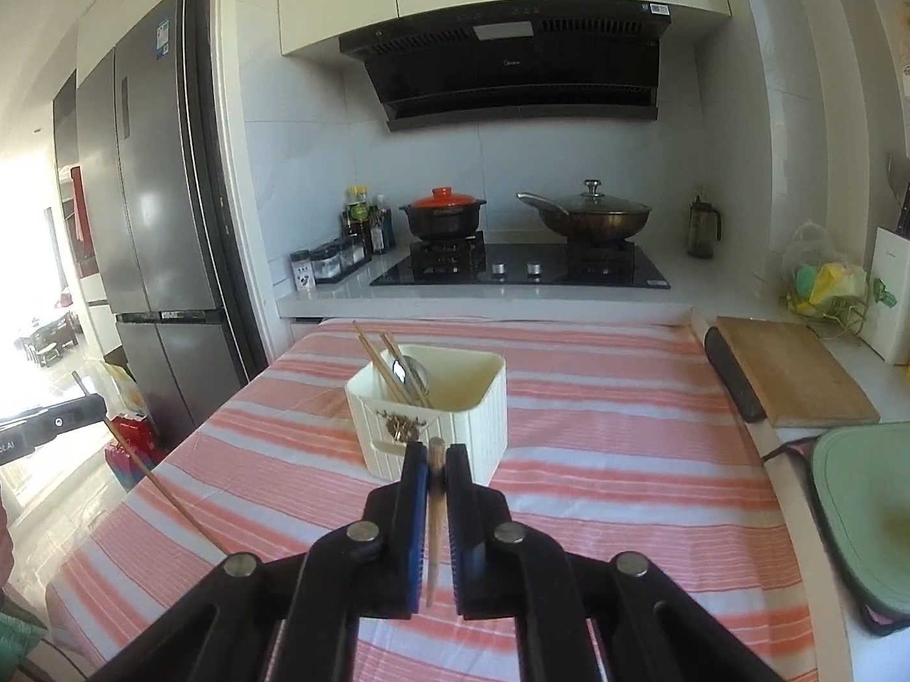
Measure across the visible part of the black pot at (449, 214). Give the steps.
True size ~ 20.2 cm
Opposite edges: (407, 216), (479, 211)
Apparent size = sqrt((479 - 407)**2 + (216 - 211)**2) = 72 px
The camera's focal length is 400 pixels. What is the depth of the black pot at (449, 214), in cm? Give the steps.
Depth = focal length * true size / apparent size = 400 * 20.2 / 72 = 112.2 cm
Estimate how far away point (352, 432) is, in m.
0.56
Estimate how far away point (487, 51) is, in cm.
90.5
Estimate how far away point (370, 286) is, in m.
1.02
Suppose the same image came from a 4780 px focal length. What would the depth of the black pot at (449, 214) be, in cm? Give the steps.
Depth = focal length * true size / apparent size = 4780 * 20.2 / 72 = 1341.1 cm
